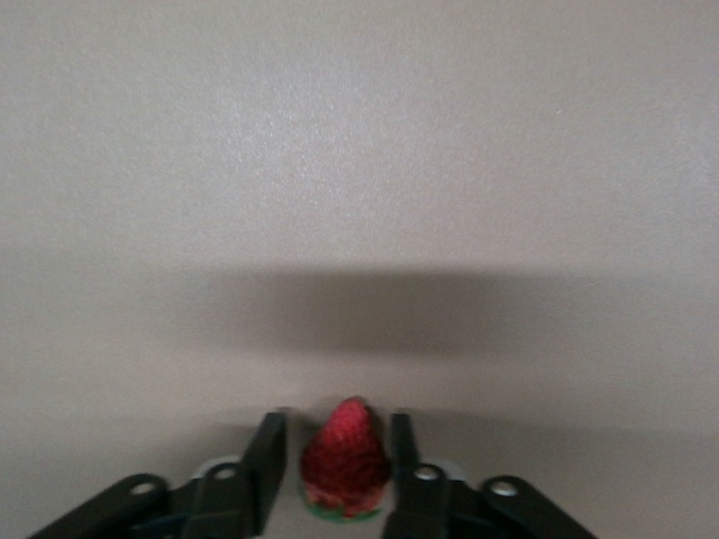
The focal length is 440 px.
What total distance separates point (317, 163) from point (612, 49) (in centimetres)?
10.6

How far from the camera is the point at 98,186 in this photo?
0.15m

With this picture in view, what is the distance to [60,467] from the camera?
0.16 m

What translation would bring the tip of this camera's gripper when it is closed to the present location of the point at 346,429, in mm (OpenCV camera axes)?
(5, -12, -24)

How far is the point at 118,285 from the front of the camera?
0.15 meters

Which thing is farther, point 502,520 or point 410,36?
point 410,36

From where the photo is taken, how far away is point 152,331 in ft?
0.51

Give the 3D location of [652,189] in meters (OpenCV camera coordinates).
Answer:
(0.100, -0.030, 0.149)

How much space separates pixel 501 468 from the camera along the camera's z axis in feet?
0.52

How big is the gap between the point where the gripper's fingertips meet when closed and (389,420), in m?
0.02

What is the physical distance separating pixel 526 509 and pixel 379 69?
135mm

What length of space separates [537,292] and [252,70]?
0.12 m

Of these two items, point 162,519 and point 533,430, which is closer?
point 162,519

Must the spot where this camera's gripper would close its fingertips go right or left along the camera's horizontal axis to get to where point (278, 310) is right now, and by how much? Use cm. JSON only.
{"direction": "left", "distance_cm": 2.0}

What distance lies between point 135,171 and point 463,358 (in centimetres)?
13.2

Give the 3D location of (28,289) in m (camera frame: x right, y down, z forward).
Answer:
(-0.118, 0.005, 0.152)

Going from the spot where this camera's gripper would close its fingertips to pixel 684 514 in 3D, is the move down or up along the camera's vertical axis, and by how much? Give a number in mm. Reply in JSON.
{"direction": "down", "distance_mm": 28}

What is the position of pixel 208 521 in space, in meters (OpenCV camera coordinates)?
(-0.032, 0.051, 0.090)

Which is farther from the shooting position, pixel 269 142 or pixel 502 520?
pixel 269 142

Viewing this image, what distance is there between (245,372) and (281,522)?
59 millimetres

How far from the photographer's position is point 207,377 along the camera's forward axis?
156 mm

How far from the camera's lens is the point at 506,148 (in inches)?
5.83

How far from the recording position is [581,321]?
6.08 inches

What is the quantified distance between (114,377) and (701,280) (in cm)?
21.3

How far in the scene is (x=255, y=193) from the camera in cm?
14.9
